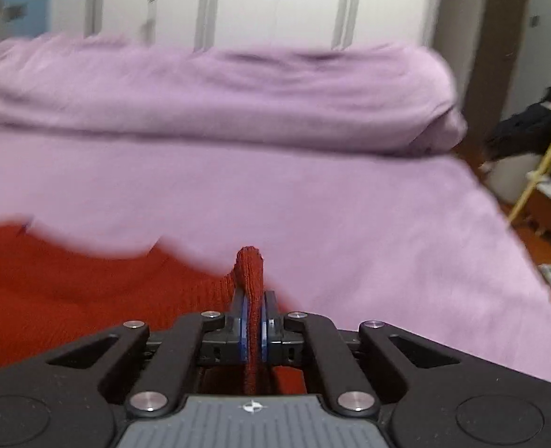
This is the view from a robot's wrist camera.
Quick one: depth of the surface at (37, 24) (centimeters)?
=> approx. 169.7 cm
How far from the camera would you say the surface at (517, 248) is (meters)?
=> approx. 0.449 m
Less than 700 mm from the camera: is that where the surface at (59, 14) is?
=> no
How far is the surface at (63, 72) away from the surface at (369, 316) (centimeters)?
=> approx. 83.2 cm
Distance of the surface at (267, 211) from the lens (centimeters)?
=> approx. 44.1 cm
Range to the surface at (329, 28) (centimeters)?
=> approx. 174.5 cm
